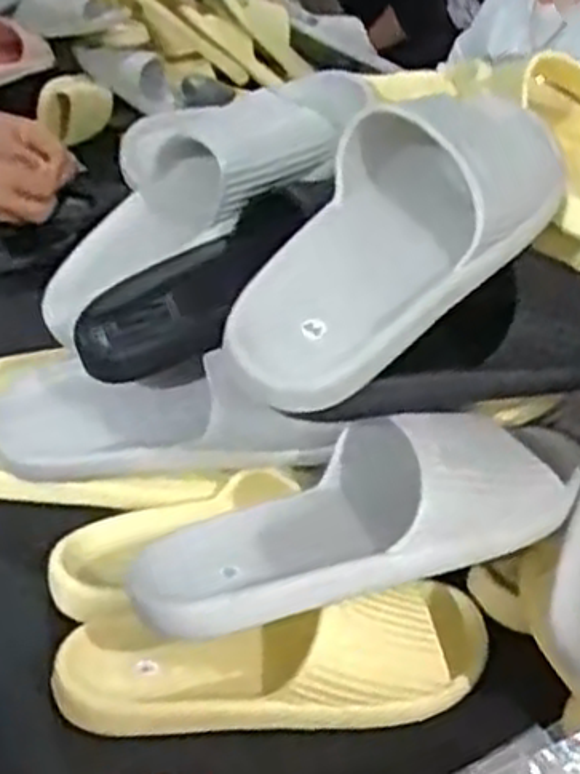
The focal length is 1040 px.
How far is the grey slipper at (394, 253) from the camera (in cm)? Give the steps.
Opposite edges: (237, 372), (535, 115)
Real size across the view ~ 22.6 cm
Apparent size = sqrt((535 - 237)**2 + (372 - 115)**2) = 394 px
Distance from the camera = focal length * real size / apparent size = 1040 * 22.6 / 394 = 59.7 cm
